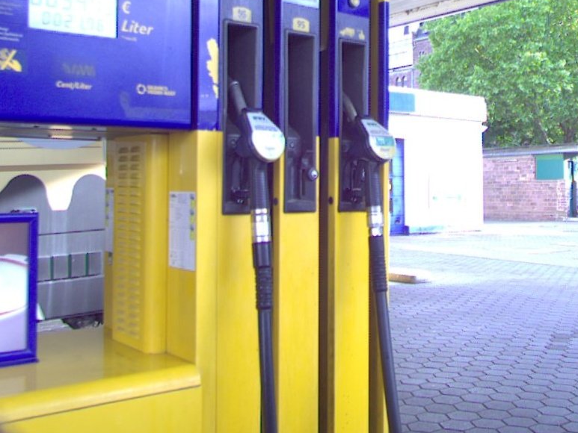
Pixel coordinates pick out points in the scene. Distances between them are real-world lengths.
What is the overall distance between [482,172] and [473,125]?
1607 mm

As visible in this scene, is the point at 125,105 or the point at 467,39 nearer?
the point at 125,105

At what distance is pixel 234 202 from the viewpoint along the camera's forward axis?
21.2 meters

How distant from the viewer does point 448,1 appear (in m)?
13.2

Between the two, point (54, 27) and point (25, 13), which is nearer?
point (25, 13)

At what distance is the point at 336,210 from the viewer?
10974mm

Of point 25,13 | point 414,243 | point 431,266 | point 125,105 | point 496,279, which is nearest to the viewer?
point 25,13

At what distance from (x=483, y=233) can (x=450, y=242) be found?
3431mm

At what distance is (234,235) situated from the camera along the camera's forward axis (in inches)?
829

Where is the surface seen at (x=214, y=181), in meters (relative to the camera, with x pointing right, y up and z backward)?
(-2.16, 0.99, -22.13)

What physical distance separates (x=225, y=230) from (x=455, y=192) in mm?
8234

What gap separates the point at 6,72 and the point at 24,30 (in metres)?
0.25

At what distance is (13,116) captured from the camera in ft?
4.61

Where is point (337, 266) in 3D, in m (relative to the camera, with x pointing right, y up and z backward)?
(0.71, -0.69, -10.70)

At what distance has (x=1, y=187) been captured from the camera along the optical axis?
16.3ft

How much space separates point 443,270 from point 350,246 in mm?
2803

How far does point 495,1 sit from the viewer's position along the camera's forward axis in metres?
12.5

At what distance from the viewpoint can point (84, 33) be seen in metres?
1.57

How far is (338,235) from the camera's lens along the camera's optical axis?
421 inches

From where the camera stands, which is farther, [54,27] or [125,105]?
[54,27]

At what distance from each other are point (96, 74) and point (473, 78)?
3698 centimetres

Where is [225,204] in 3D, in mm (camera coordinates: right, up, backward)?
(-1730, 343, -20782)

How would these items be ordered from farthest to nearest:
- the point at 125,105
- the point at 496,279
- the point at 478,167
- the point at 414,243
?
1. the point at 478,167
2. the point at 414,243
3. the point at 496,279
4. the point at 125,105
